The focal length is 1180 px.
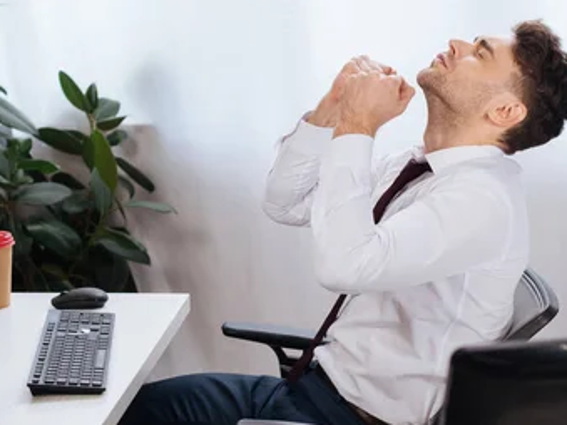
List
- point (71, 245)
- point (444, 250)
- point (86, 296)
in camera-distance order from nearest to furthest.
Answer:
1. point (444, 250)
2. point (86, 296)
3. point (71, 245)

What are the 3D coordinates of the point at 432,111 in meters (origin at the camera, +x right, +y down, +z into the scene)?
(0.28, -0.19, 2.21)

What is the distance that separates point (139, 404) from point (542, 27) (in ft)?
3.53

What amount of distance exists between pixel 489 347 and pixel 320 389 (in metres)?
1.24

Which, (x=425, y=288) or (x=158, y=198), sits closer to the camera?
(x=425, y=288)

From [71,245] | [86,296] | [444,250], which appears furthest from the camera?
[71,245]

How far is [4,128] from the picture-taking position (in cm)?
323

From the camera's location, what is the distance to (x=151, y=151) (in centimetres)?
324

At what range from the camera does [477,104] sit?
2152mm

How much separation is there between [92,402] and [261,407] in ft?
1.40

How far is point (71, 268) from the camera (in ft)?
10.2

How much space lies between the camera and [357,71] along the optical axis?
224 cm

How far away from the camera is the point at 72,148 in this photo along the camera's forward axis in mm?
3153

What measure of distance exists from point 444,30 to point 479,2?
11cm

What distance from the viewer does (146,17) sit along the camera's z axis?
3.13m

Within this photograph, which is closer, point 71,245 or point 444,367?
point 444,367

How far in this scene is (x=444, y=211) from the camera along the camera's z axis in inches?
78.6

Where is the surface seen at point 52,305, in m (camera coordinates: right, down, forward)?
(-0.46, 0.19, 2.39)

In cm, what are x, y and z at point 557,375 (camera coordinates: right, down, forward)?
(23, 14, 97)

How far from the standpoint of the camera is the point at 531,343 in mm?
986

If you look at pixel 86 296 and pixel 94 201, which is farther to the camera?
pixel 94 201

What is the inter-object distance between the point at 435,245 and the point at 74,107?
5.08 ft

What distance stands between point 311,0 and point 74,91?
0.65 m
